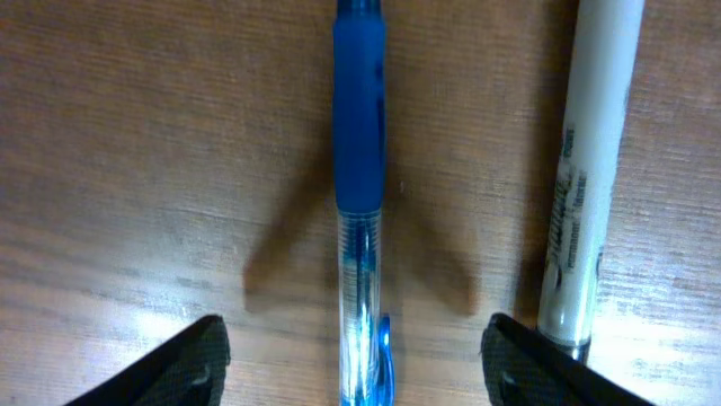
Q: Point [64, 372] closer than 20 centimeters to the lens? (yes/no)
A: Yes
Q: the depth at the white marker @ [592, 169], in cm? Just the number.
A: 7.8
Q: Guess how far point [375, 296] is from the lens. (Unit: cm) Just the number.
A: 9.4
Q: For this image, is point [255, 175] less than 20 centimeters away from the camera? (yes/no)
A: Yes
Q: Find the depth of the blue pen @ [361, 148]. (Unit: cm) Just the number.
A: 7.8
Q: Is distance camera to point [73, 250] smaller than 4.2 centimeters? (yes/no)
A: No
